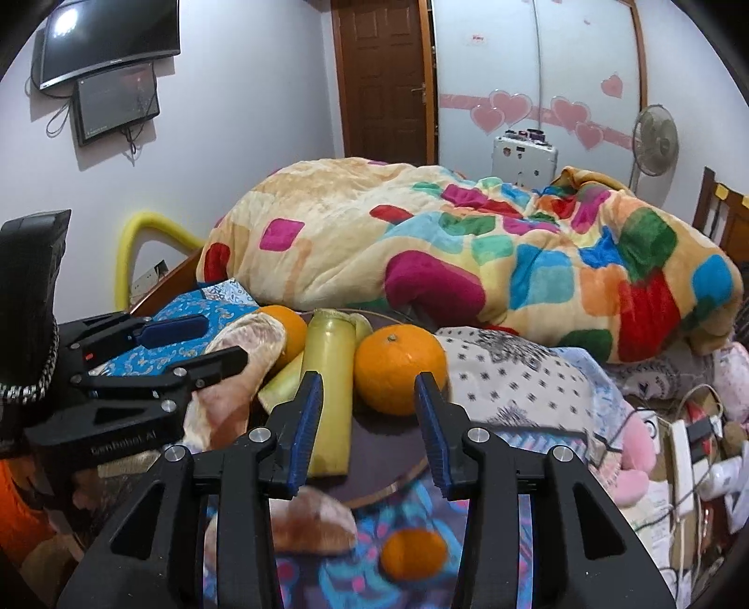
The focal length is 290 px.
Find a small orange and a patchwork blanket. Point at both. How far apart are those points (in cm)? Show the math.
Small orange: at (388, 360), depth ≈ 17.9 cm
Patchwork blanket: at (578, 263), depth ≈ 41.3 cm
Offset across the image ≈ 38.6 cm
Depth offset = 41.3 - 17.9 = 23.4 cm
Distance = √(offset across the image² + depth offset²) = √(38.6² + 23.4²) = 45.1 cm
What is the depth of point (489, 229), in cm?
52.6
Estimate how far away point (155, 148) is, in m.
0.898
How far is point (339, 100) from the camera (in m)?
2.136
